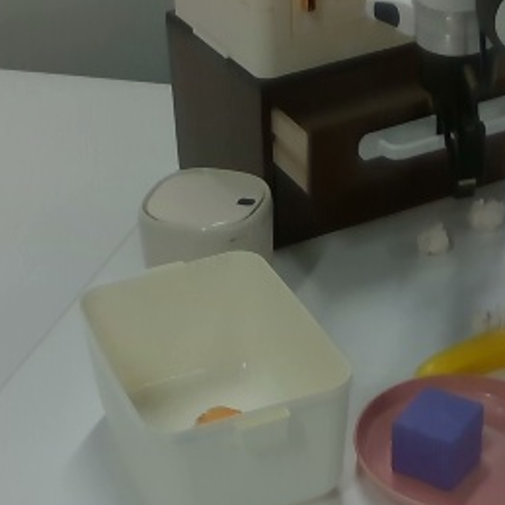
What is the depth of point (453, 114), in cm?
114.7
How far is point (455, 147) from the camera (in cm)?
116.5
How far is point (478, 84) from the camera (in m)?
1.117
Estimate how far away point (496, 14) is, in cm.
94.2
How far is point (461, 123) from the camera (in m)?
1.146
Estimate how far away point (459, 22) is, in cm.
105.3
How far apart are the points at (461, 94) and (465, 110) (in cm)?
2.0
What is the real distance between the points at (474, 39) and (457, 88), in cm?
6.0
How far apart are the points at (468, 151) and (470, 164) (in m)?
0.029
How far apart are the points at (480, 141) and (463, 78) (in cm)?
6.1
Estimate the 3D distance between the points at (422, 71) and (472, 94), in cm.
5.4
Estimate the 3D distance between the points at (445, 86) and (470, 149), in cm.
6.4
